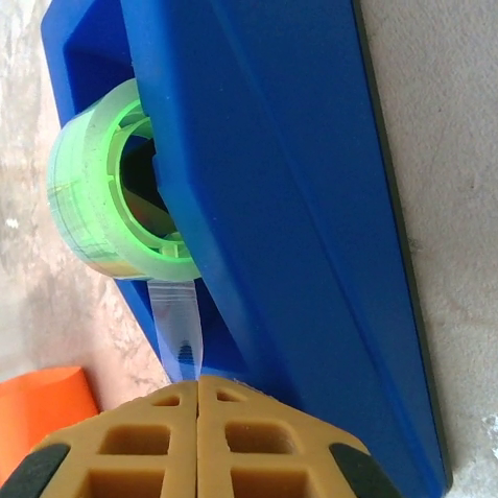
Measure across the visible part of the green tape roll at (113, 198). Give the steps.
Actual size ~ 3.6 cm
Opposite edges: (83, 111), (137, 279)
Apparent size = sqrt((137 - 83)**2 + (279 - 111)**2) = 176 px
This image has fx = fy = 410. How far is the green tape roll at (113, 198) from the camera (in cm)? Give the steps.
Distance = focal length * actual size / apparent size = 410 * 3.6 / 176 = 8.4 cm
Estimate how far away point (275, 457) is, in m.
0.060
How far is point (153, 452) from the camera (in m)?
0.072
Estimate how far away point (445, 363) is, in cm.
10.9
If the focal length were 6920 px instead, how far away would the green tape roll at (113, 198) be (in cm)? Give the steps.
Distance = focal length * actual size / apparent size = 6920 * 3.6 / 176 = 141.5 cm
